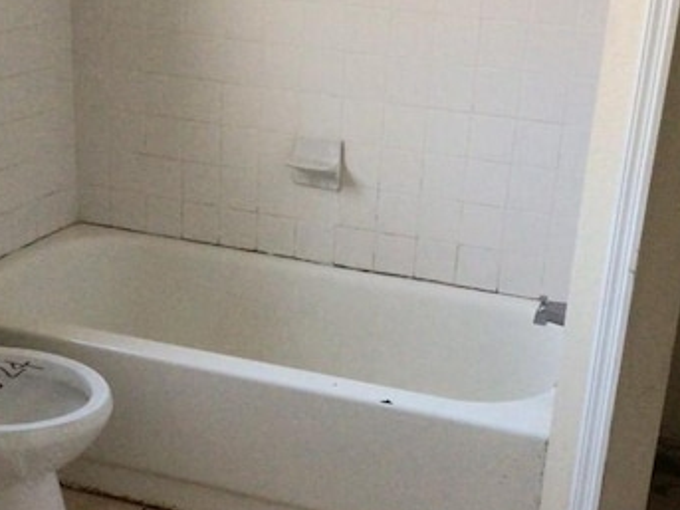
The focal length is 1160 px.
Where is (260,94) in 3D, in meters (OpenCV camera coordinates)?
(-0.20, -0.39, 2.90)

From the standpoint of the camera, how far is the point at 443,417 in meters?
2.22

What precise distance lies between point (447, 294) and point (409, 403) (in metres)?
0.60

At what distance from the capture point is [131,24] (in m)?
2.97

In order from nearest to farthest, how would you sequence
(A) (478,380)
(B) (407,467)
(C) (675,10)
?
1. (C) (675,10)
2. (B) (407,467)
3. (A) (478,380)

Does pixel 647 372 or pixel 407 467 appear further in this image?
pixel 407 467

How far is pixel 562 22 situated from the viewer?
261cm

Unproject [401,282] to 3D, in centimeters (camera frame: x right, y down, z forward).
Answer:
(15, 7, 286)

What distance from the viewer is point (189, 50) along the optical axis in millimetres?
2940

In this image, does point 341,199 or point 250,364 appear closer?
point 250,364

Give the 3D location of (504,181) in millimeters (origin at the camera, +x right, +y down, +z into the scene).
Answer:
(384, -170, 2746)

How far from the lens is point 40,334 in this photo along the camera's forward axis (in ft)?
8.23

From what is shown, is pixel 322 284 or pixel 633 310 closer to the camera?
pixel 633 310

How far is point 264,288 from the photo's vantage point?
9.74 feet

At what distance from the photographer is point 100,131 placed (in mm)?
3087

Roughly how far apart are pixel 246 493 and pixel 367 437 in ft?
1.04

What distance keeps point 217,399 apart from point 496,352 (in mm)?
728

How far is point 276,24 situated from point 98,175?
26.1 inches

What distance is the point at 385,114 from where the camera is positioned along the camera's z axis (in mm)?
2802

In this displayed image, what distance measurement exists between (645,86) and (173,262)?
159 centimetres

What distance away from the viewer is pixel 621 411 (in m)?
1.89

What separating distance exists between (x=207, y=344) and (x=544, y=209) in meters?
0.95

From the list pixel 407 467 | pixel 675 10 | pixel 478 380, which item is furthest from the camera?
pixel 478 380
